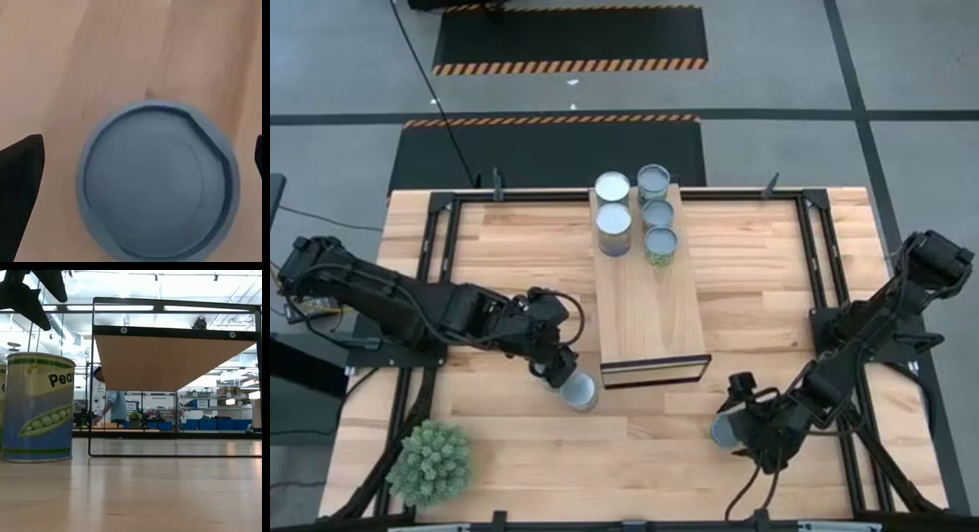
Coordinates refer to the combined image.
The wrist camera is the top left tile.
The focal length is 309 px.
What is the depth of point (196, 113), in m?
0.12
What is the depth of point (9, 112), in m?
0.16
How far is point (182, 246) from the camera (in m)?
0.11
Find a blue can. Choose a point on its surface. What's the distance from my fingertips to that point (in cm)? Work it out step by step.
Where the fingertips would meet: at (154, 145), depth ≈ 10.9 cm
Blue can: at (156, 176), depth ≈ 11.8 cm
Ahead = object depth − fingertip depth = 11.8 − 10.9 = 0.9 cm
Right of the fingertips ≈ 0.1 cm
Down from the fingertips ≈ 1.4 cm
Straight-line distance = √(ahead² + right² + down²) = √(0.9² + 0.1² + 1.4²) = 1.7 cm
